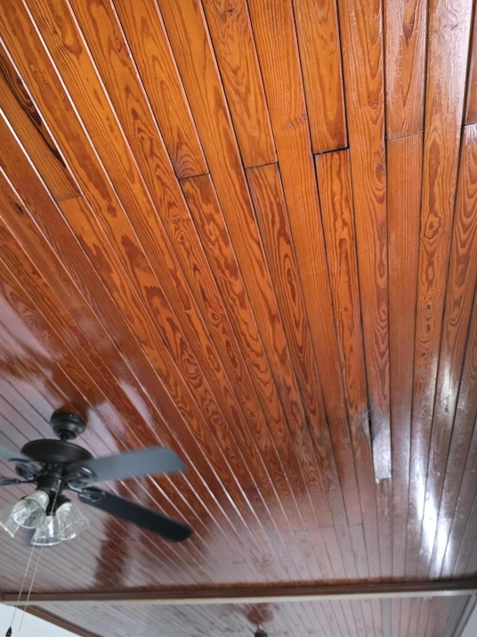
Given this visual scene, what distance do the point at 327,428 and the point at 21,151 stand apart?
54.3 inches

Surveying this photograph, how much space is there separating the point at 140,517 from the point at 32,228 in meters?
1.13

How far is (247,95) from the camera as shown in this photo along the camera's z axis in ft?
3.32

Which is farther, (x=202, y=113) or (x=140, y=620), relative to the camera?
(x=140, y=620)

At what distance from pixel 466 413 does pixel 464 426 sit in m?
0.09

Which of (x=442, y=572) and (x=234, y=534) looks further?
(x=442, y=572)

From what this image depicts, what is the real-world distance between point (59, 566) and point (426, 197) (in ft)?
11.6

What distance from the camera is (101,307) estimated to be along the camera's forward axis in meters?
1.49

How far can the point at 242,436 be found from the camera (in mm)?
2006

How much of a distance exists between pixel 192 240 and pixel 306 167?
0.34 meters

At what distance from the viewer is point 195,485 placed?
2361 millimetres

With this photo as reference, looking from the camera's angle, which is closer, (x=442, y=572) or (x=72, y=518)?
(x=72, y=518)

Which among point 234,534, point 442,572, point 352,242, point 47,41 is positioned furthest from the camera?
point 442,572

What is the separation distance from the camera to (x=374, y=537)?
2.85 meters

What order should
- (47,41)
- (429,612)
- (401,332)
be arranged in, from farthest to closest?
(429,612) > (401,332) > (47,41)

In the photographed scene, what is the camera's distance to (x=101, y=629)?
5.14 m

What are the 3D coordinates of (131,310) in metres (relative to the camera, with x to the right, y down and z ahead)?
(-0.31, -0.02, 1.50)

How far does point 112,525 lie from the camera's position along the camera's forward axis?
111 inches

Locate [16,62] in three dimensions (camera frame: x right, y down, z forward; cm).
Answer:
(-41, -47, 97)

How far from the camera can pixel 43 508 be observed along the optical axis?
1636 mm

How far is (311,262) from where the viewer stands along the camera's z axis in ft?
4.41

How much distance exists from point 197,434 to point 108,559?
193 cm

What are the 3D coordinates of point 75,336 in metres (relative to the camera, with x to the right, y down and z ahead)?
(-0.50, 0.06, 1.59)
